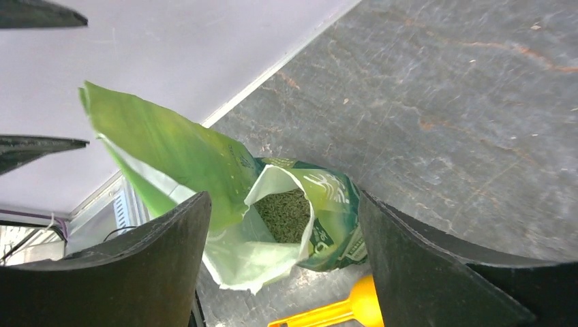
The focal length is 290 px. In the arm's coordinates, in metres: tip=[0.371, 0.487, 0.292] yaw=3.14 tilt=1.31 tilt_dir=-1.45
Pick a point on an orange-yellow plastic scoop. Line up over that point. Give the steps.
Orange-yellow plastic scoop: at (358, 308)
Going straight down, the gripper lands at: (340, 231)
Error right in the image ≈ -0.021 m (as if seen from straight overhead; perspective puts the point's pixel right of the landing spot)
Error up in the image ≈ -0.065 m
Image right, in the arm's axes = (cos(yaw), sin(yaw)) = (cos(3.14), sin(3.14)) = (-1.000, 0.002)
Image up, in the arm's axes = (-sin(yaw), cos(yaw)) = (-0.002, -1.000)
Move = error right × image right + error up × image up = -0.021 × (-1.000, 0.002) + (-0.065) × (-0.002, -1.000) = (0.021, 0.065) m
Goal = tip + move = (0.371, 0.487) + (0.021, 0.065) = (0.392, 0.552) m
Length of the move = √(0.021² + 0.065²) = 0.068 m
Already lined up (within 0.02 m)? 0.068 ≥ 0.02, so no
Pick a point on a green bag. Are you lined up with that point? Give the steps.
Green bag: at (177, 159)
Going straight down, the gripper lands at: (340, 231)
Error right in the image ≈ -0.081 m
Error up in the image ≈ 0.039 m
Image right, in the arm's axes = (cos(yaw), sin(yaw)) = (cos(3.14), sin(3.14)) = (-1.000, 0.002)
Image up, in the arm's axes = (-sin(yaw), cos(yaw)) = (-0.002, -1.000)
Move = error right × image right + error up × image up = -0.081 × (-1.000, 0.002) + 0.039 × (-0.002, -1.000) = (0.081, -0.039) m
Goal = tip + move = (0.371, 0.487) + (0.081, -0.039) = (0.452, 0.448) m
Length of the move = √(0.081² + (-0.039)²) = 0.090 m
Lined up (within 0.02 m)? 0.090 ≥ 0.02, so no
